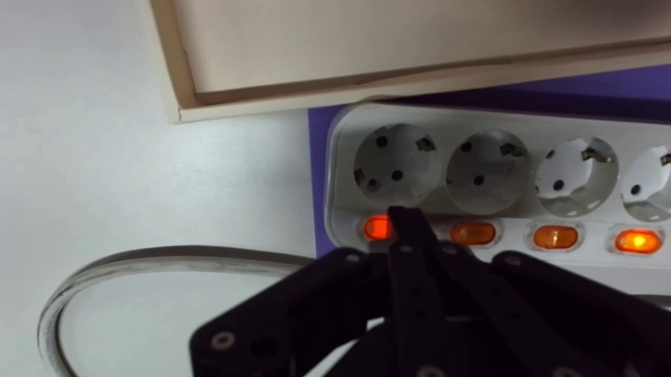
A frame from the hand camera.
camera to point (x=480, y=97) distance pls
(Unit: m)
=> 0.202 metres
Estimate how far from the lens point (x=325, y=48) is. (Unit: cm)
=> 19.0 centimetres
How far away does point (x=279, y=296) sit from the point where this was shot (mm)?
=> 101 millimetres
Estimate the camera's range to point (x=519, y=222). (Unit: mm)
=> 186 millimetres
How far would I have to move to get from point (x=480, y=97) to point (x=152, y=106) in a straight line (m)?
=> 0.168 metres
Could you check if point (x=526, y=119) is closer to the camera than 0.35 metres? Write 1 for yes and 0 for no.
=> 1
